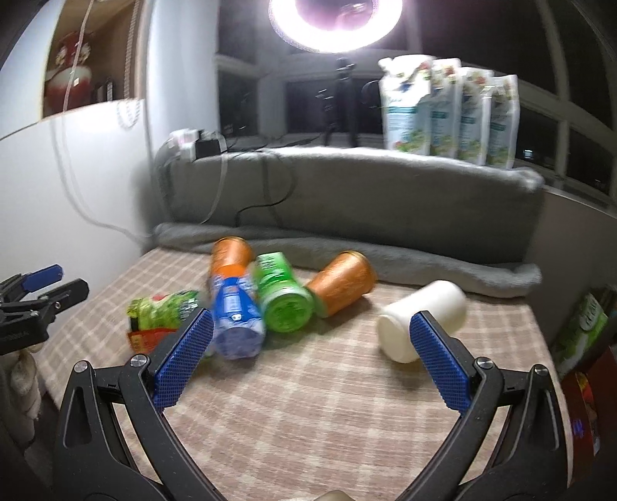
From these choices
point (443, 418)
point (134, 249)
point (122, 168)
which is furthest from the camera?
point (134, 249)

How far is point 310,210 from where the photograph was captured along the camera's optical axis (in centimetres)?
42.7

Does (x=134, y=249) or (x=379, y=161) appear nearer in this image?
(x=379, y=161)

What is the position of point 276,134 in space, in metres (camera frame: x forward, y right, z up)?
(1.129, -0.172, 0.564)

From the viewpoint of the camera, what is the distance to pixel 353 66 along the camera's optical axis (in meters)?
0.389

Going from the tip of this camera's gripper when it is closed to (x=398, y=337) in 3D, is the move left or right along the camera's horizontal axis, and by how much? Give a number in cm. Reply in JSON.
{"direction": "right", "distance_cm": 9.0}

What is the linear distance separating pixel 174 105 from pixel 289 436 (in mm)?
784

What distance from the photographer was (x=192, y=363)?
0.081 meters

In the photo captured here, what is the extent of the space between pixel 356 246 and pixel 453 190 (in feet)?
0.622

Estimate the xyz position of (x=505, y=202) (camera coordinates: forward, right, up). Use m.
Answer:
(0.296, 0.331, 0.070)

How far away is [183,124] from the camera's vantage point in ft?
1.913

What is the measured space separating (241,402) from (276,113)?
1.217 meters

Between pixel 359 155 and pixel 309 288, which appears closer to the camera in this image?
pixel 309 288

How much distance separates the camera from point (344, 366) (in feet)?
0.800

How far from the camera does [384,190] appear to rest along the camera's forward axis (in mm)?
368

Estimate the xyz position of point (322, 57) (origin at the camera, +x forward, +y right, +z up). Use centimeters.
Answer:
(87.7, 6.0, 89.3)

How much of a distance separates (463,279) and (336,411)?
0.899 ft

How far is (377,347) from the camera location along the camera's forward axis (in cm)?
26.5

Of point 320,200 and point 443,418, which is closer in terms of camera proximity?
point 443,418

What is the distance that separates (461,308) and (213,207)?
496mm

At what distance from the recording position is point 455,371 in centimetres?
6.3

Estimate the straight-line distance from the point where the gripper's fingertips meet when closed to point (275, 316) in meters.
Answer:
0.160

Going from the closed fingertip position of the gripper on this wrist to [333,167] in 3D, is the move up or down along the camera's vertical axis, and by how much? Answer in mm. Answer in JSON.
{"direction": "up", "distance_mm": 164}

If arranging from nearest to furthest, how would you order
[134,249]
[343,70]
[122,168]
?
[343,70] → [122,168] → [134,249]

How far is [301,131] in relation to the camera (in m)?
1.150

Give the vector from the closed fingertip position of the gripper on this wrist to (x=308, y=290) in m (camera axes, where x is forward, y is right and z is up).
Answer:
(0.172, -0.002, -0.022)

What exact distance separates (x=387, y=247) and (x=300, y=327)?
192 millimetres
